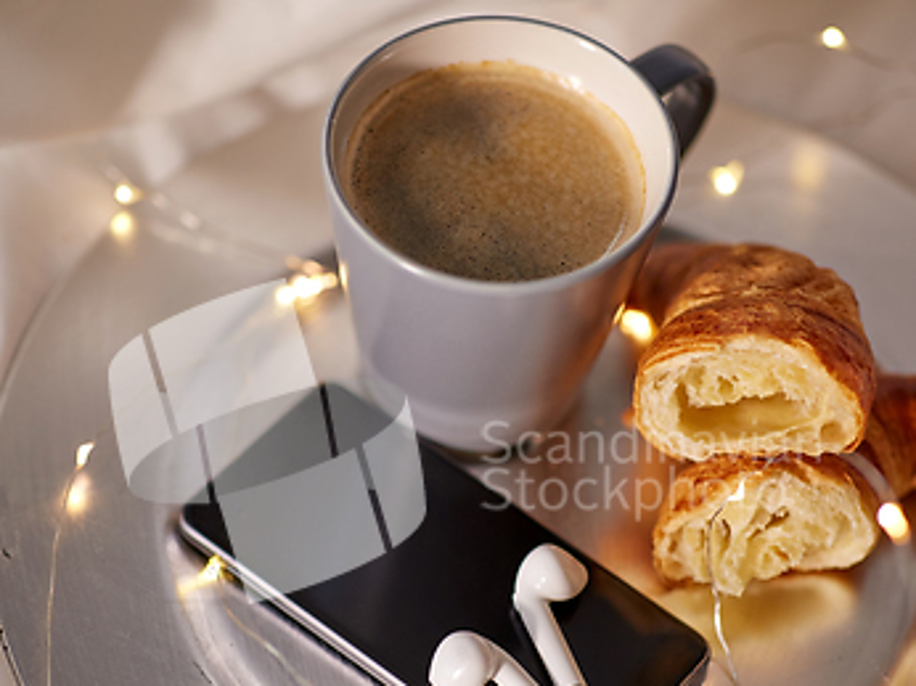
For a two-finger grasp, how wide is the white coffee cup (inches)?

Approximately 3.2 in

How wide is the coffee with crema foam where the fingers would close on it (inches)?

Approximately 3.0 in

